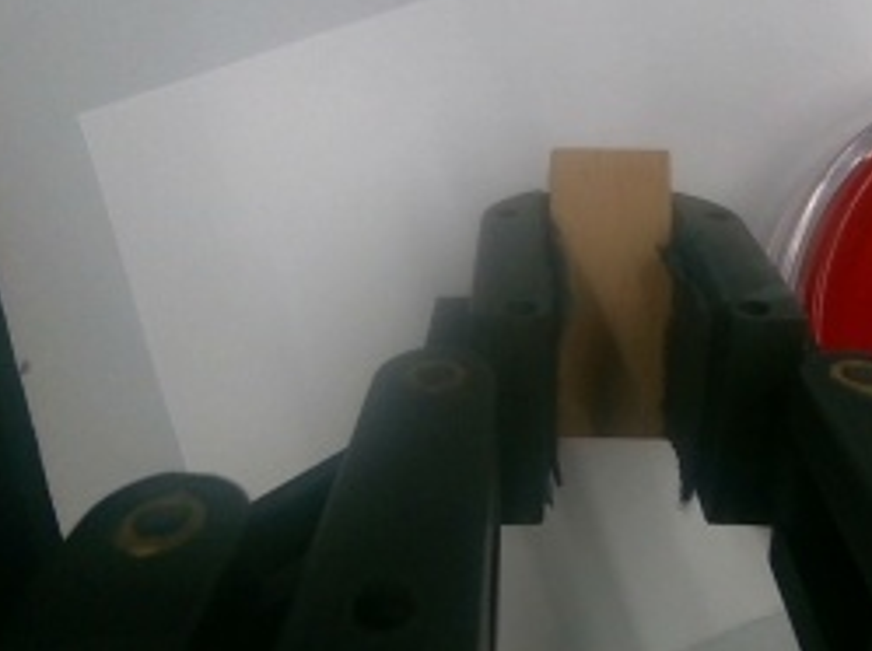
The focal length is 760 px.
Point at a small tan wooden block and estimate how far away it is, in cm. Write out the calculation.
Location: (607, 183)
Edge pixels: (611, 152), (611, 435)
Span in pixels = 435 - 152 = 283 px
Real span ≈ 3.4 cm
Distance from the camera = focal length · real span / span in pixels = 760 · 3.4 / 283 = 9.1 cm
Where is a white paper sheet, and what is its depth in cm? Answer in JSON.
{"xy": [716, 36], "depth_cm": 12.2}
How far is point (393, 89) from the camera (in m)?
0.118
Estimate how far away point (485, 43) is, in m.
0.120
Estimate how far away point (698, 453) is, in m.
0.079
